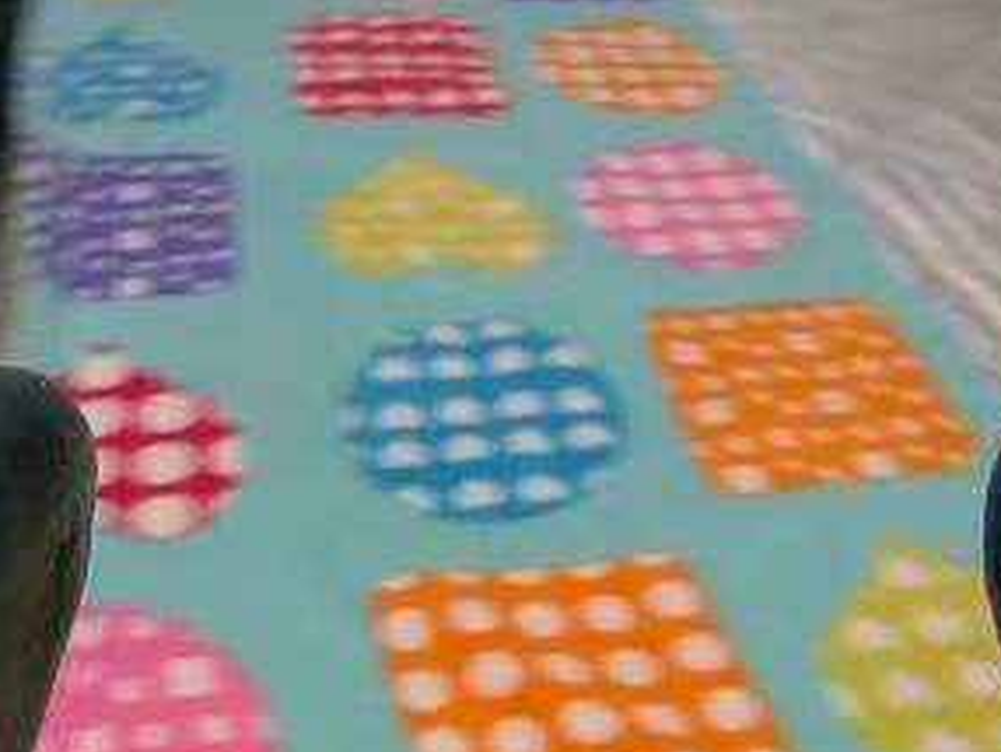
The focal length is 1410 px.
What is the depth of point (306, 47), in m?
0.95
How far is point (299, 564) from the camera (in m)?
0.58
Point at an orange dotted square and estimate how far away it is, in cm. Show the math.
Location: (582, 711)
Edge pixels: (410, 749), (738, 662)
Size in pixels = √((738 − 410)² + (749 − 662)²) = 339 px
True size ≈ 13.6 cm
Depth = focal length × true size / size in pixels = 1410 × 13.6 / 339 = 56.6 cm
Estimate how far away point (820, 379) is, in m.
0.71
